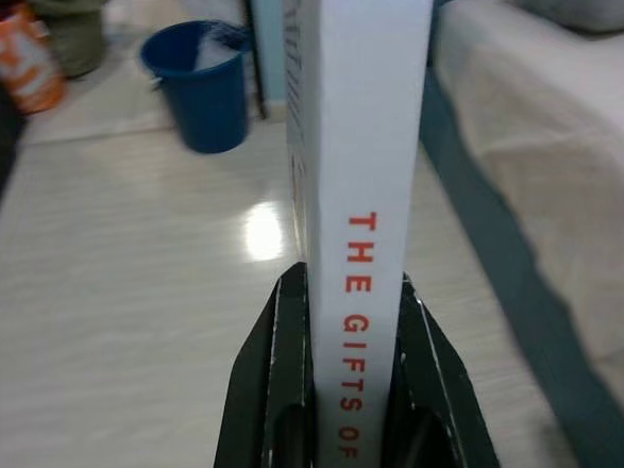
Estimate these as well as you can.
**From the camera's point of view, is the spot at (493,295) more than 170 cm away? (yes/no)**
No

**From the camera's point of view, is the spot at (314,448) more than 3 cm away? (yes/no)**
Yes

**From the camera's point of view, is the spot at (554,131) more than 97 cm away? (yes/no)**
No

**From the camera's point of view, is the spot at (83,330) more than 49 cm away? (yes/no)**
Yes

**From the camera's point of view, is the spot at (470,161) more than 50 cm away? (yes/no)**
Yes

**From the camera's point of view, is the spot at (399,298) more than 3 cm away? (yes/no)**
Yes

